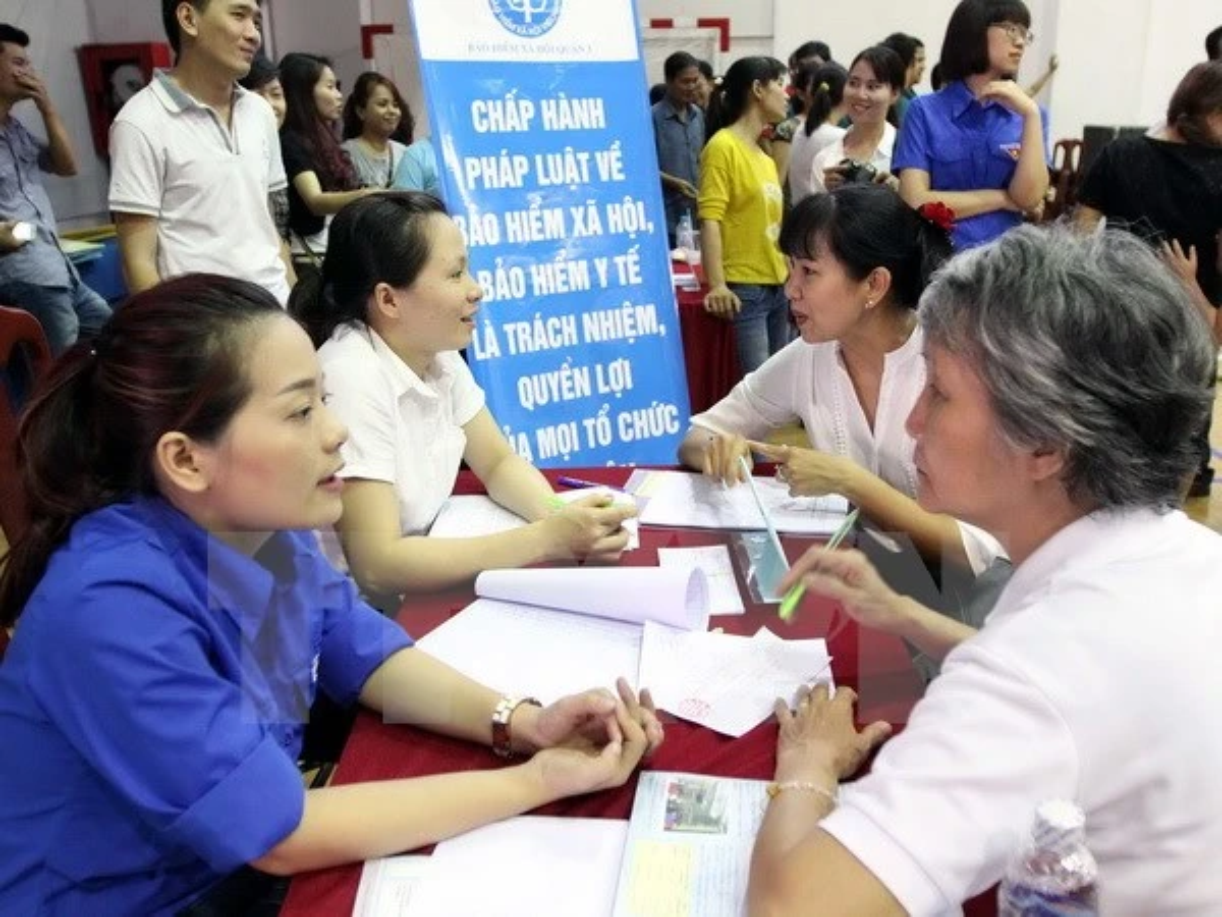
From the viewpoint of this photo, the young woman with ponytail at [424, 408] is 214 centimetres away.
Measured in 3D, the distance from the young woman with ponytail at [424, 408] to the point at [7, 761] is 85 centimetres.
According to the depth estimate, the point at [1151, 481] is 137 centimetres from the camera.
